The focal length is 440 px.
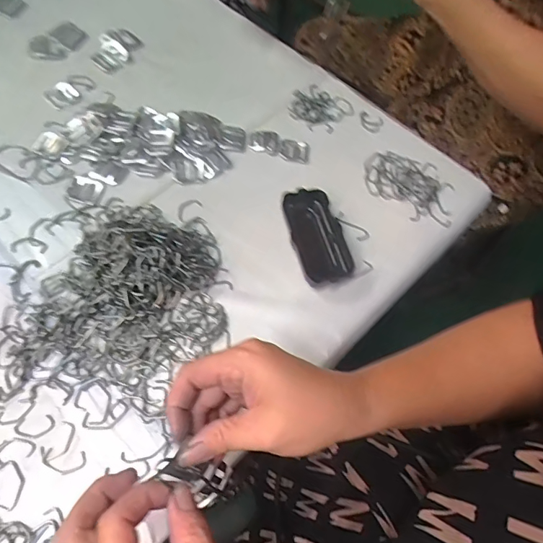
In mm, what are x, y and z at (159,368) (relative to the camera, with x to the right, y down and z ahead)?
(-102, 88, 401)

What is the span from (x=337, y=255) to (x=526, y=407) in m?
0.217

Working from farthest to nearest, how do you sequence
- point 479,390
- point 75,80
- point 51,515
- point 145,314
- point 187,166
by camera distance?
point 75,80 → point 187,166 → point 145,314 → point 51,515 → point 479,390

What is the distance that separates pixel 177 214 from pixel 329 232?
0.547 ft

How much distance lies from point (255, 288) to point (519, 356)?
24.0 centimetres

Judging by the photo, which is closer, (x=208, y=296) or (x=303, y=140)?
(x=208, y=296)

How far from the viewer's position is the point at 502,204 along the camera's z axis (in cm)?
64.3

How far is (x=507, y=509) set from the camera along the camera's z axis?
0.740 ft

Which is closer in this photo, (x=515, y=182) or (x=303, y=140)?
(x=303, y=140)

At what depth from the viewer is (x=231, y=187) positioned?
511 millimetres

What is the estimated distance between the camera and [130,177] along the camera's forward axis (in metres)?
0.502

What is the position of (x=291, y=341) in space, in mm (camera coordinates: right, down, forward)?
(20, 68, 430)

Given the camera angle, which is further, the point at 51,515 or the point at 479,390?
the point at 51,515

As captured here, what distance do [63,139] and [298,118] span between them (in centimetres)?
28.4

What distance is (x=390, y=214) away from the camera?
1.667ft

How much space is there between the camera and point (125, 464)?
0.362 meters

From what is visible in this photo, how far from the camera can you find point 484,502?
9.44 inches

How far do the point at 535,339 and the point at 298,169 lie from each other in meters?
0.311

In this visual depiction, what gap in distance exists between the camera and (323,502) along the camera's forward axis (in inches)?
16.57

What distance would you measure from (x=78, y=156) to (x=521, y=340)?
477 mm

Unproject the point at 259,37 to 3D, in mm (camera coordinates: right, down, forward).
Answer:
(-17, -332, 626)

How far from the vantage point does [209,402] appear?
10.78 inches

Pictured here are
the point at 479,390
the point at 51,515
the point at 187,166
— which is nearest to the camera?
the point at 479,390
